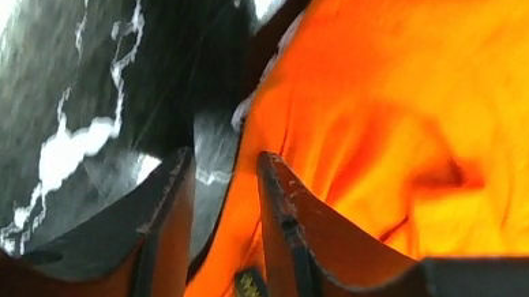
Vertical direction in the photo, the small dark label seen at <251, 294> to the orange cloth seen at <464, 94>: up.
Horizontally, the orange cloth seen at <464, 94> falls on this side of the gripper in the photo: right
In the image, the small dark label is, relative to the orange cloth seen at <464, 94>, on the left.
